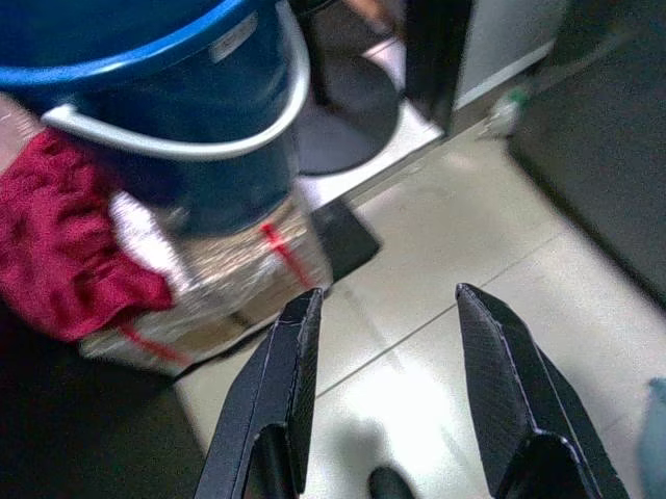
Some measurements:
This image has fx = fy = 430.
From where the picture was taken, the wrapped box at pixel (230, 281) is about 0.549 meters away.
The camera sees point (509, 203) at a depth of 0.859 meters.
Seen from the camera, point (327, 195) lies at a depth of 0.842 meters.
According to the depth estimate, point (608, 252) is 0.793 meters from the camera.
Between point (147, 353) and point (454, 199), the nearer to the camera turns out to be point (147, 353).
